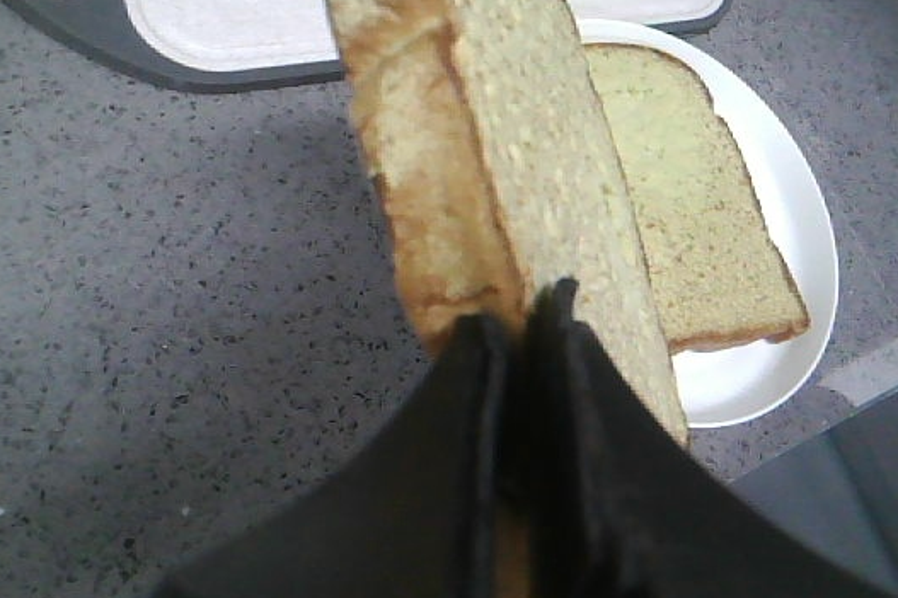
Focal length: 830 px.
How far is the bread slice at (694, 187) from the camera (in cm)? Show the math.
True size: about 13.9 cm
Edges: (652, 48), (742, 342)
Size in the image = sqrt((742 - 652)^2 + (342 - 48)^2) = 307 px
Depth = focal length * true size / size in the image = 830 * 13.9 / 307 = 37.6 cm
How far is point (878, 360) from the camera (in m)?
0.39
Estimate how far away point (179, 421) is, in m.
0.26
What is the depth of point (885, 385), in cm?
38.8
